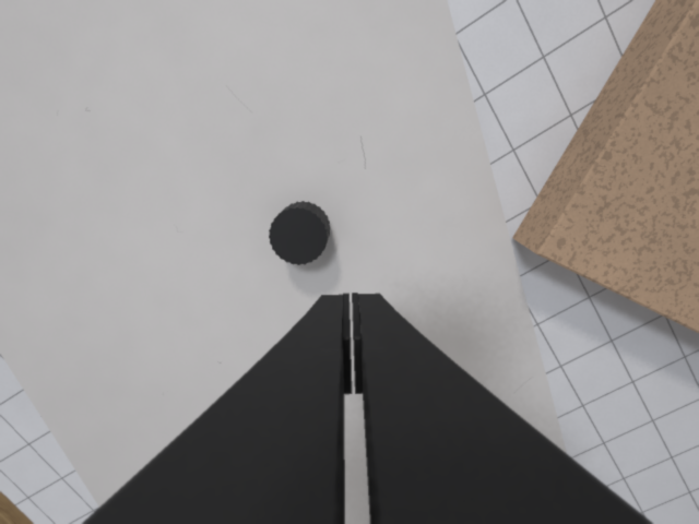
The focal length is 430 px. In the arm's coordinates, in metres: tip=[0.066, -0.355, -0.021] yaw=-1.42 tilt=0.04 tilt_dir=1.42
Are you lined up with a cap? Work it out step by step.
Cap: pixel (299, 233)
Going straight down, the gripper lands at: (354, 262)
Error right in the image ≈ -0.020 m
Error up in the image ≈ 0.016 m
Image right, in the arm's axes = (cos(yaw), sin(yaw)) = (cos(-1.42), sin(-1.42)) = (0.150, -0.989)
Image up, in the arm's axes = (-sin(yaw), cos(yaw)) = (0.989, 0.150)
Move = error right × image right + error up × image up = -0.020 × (0.150, -0.989) + 0.016 × (0.989, 0.150) = (0.013, 0.022) m
Target = tip + move = (0.066, -0.355) + (0.013, 0.022) = (0.079, -0.333) m
Distance to move = √(0.013² + 0.022²) = 0.026 m
Lined up (within 0.02 m)? 0.026 ≥ 0.02, so no
